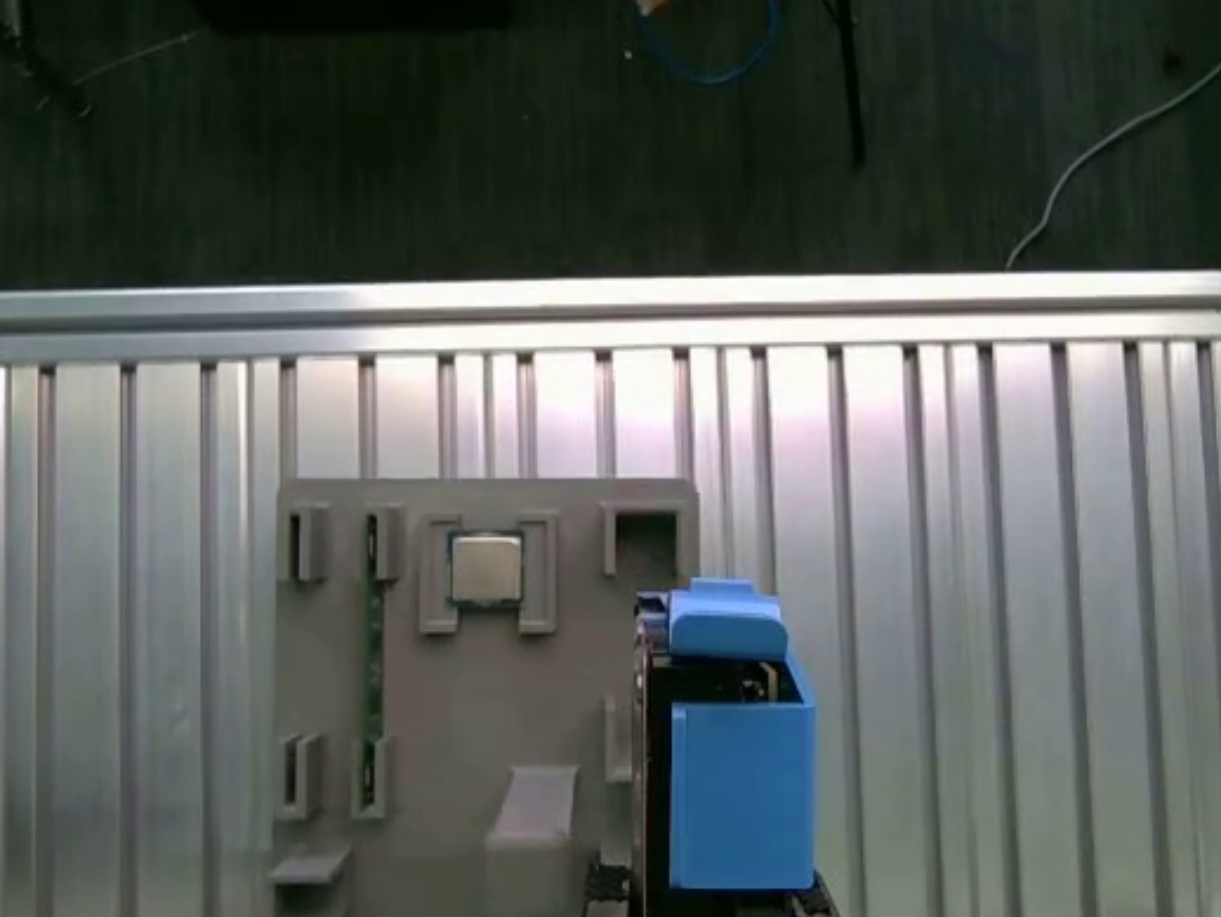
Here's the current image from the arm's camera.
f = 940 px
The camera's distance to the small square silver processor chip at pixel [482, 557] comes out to 44.1 cm.
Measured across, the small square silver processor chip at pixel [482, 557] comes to 3.3 cm.
